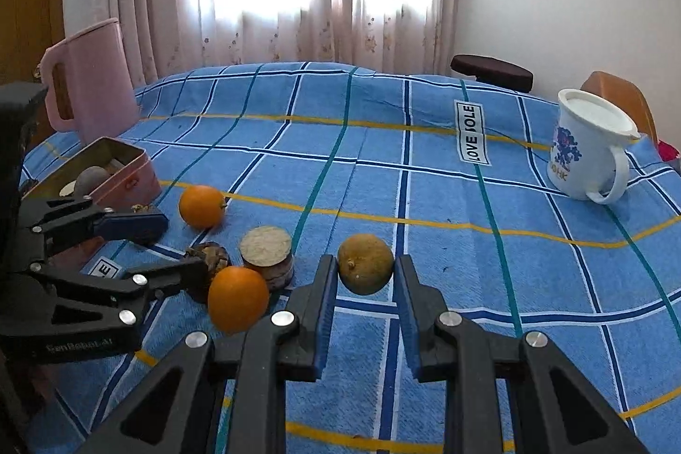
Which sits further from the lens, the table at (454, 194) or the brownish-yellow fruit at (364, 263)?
Between the table at (454, 194) and the brownish-yellow fruit at (364, 263), the one that lies farther from the camera is the table.
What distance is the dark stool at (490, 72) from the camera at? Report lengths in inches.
Looking through the camera, the dark stool at (490, 72) is about 66.0 in away.
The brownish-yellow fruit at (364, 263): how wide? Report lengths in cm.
A gripper closing on the brownish-yellow fruit at (364, 263) needs an opening of about 2.3 cm.
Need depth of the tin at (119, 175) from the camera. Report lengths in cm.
Measured from the camera, the tin at (119, 175) is 19.2 cm away.
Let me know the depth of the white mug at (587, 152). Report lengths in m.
The white mug at (587, 152) appears at a camera distance of 0.216 m.
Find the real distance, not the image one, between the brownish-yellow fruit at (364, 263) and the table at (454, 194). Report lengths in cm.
In the real scene, the brownish-yellow fruit at (364, 263) and the table at (454, 194) are separated by 16.1 cm, point to point.
